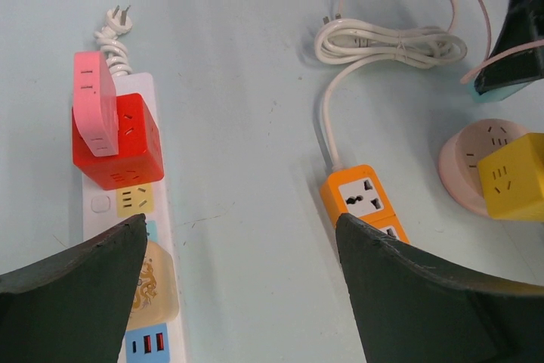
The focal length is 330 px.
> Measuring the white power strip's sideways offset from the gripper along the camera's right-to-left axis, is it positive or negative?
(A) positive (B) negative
A
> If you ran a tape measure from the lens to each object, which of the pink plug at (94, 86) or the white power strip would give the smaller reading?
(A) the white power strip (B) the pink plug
B
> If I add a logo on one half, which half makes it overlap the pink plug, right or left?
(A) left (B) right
A
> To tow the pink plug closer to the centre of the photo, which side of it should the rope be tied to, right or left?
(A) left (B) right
B
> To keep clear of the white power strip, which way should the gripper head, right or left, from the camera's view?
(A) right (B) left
A
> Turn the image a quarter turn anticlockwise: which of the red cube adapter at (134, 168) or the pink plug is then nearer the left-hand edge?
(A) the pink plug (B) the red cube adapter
A
